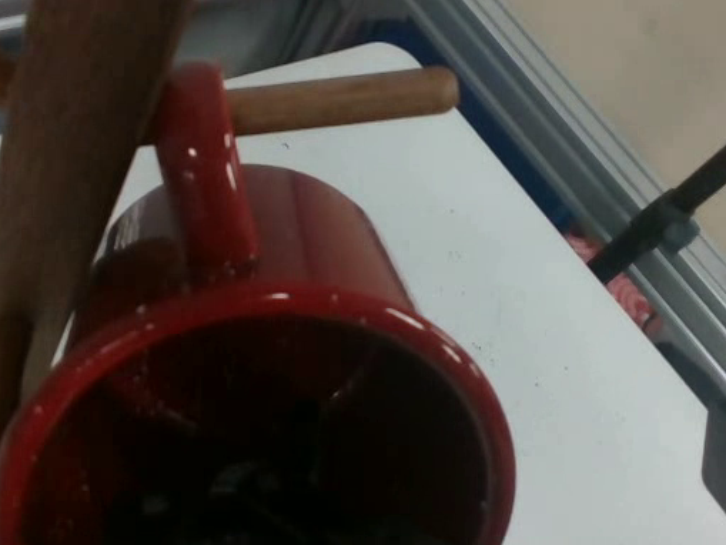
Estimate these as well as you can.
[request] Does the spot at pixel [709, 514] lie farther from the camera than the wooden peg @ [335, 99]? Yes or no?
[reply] Yes
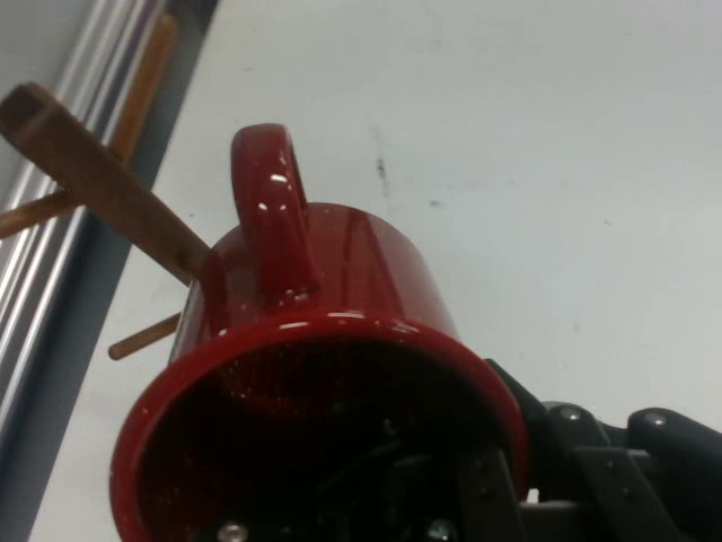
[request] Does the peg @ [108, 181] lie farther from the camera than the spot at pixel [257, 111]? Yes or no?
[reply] No
